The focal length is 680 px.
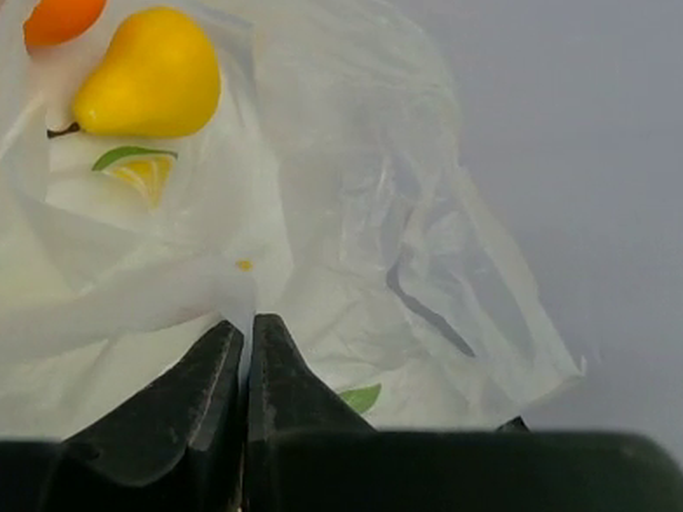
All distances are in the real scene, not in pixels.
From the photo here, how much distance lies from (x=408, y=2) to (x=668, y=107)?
0.18 meters

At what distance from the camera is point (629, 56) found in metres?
0.45

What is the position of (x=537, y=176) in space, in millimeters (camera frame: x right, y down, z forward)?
(143, -59, 517)

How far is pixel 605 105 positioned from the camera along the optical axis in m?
0.47

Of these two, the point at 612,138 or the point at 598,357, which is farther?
the point at 598,357

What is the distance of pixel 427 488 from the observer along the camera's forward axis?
0.04 m

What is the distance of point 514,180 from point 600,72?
9.8 cm

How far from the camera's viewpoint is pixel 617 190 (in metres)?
0.51

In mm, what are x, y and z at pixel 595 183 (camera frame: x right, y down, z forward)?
(181, -52, 508)

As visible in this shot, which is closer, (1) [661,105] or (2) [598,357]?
(1) [661,105]

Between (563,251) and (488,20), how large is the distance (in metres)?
0.19

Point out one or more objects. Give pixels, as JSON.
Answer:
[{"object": "yellow pear", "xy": [148, 77]}]

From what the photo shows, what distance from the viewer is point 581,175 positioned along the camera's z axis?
0.51 m

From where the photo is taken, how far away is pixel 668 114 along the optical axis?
0.47m

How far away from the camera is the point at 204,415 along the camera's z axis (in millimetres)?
89

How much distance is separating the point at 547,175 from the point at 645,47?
0.11m

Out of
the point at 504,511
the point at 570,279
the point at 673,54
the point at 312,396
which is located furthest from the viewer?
the point at 570,279

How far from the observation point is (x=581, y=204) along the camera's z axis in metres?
0.52
